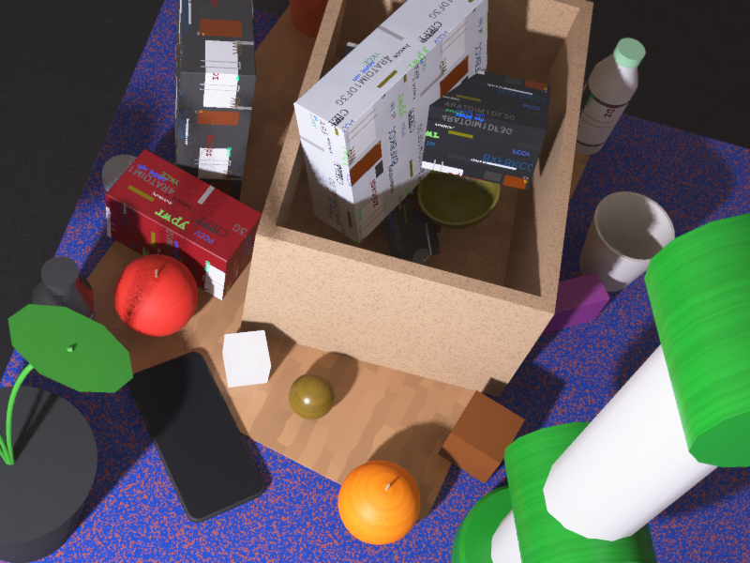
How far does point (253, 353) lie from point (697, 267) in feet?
1.651

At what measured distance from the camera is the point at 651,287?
2.100ft

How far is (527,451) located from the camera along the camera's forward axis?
2.802ft

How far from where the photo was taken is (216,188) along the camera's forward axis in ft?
3.598

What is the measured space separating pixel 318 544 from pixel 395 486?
0.094 metres

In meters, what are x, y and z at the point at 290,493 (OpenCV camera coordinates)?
(-0.076, 0.190, 0.987)

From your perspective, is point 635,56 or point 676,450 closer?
point 676,450

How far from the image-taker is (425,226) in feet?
3.614

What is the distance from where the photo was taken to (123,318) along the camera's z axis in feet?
3.286

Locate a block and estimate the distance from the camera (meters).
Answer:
(577, 301), 1.092 meters

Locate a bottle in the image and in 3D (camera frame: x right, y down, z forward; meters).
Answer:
[607, 95], at (0.247, -0.197, 1.163)

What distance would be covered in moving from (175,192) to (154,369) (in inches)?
6.56

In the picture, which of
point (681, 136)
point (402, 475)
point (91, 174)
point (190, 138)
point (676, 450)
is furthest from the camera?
point (681, 136)

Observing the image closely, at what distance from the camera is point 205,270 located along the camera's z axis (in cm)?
104.0

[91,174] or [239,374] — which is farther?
[91,174]

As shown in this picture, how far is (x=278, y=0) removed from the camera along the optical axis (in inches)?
84.15

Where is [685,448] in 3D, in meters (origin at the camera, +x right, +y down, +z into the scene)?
(0.186, 0.100, 0.658)

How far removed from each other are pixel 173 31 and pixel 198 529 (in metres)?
0.574

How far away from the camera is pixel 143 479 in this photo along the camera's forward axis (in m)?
0.969
